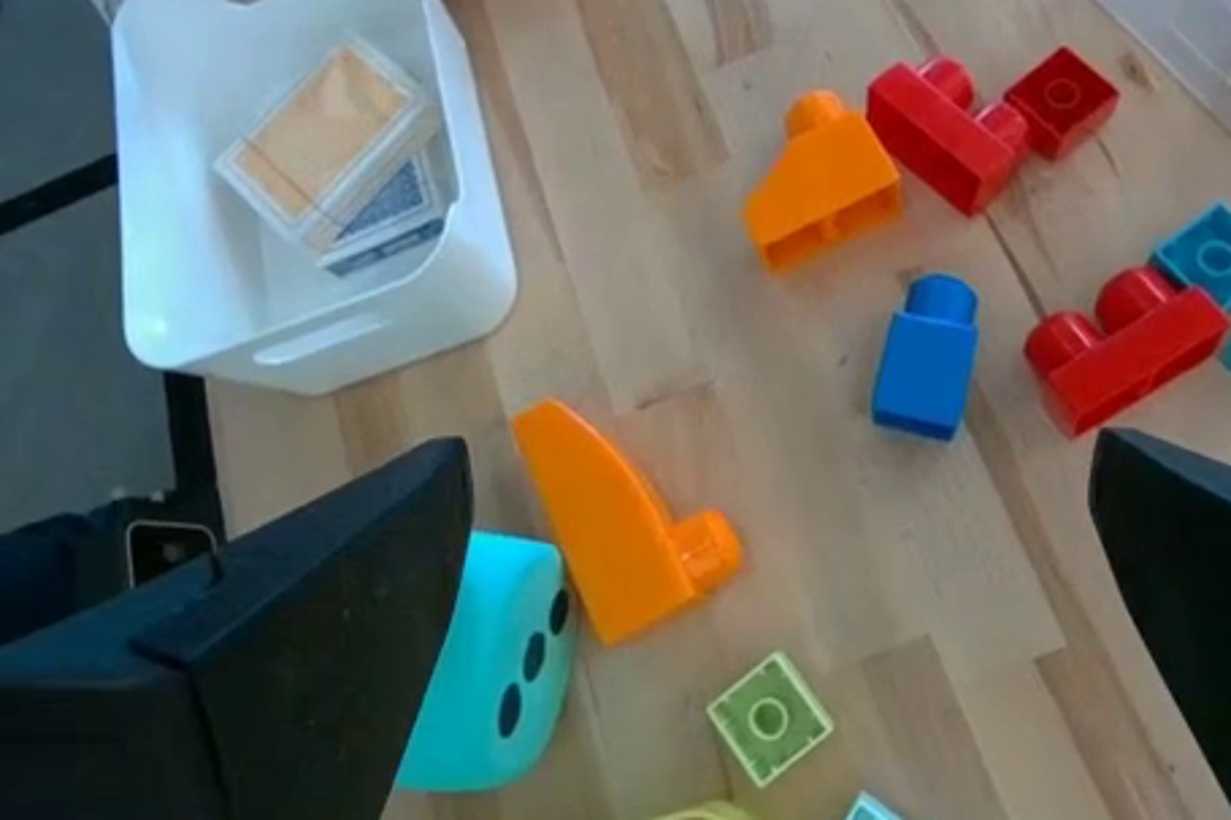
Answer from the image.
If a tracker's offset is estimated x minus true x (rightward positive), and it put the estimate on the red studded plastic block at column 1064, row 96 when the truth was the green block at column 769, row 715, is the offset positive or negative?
Positive
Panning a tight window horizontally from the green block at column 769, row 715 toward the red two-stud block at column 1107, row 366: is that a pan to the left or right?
Right
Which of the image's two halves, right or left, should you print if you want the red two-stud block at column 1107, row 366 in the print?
Right
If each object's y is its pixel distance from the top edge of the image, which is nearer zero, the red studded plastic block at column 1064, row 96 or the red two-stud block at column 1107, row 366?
The red studded plastic block
